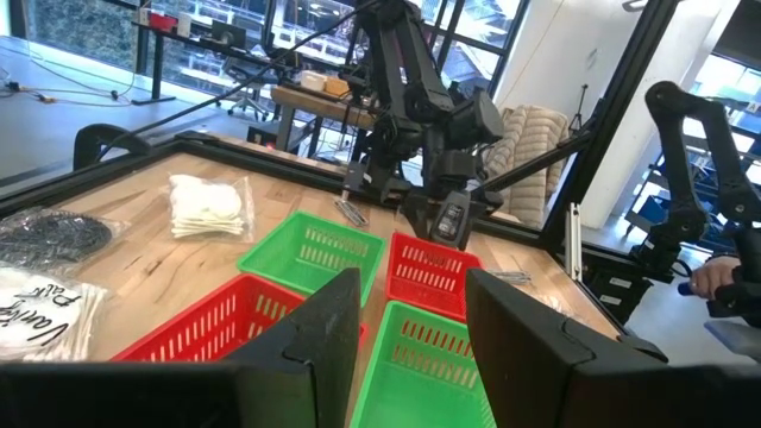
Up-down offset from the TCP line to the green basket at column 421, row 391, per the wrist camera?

down by 0.194m

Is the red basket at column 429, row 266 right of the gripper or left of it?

right

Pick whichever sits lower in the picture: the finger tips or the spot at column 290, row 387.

the spot at column 290, row 387

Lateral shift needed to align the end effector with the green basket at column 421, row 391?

right by 0.022m

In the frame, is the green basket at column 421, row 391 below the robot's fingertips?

yes

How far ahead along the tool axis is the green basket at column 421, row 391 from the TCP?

roughly 0.159m

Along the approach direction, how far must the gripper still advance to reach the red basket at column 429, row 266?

roughly 0.356m

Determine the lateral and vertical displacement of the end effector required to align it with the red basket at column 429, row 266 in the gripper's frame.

right by 0.050m / down by 0.177m

